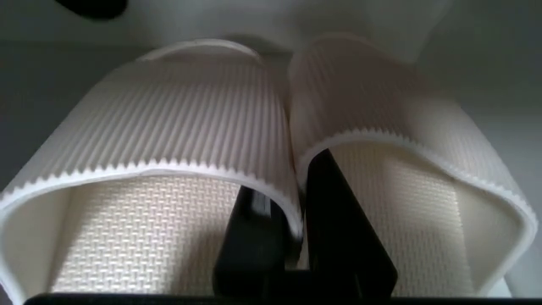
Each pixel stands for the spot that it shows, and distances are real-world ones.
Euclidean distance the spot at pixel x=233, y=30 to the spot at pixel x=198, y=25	1 inch
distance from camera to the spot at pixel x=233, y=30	8 inches
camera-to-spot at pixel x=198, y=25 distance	8 inches
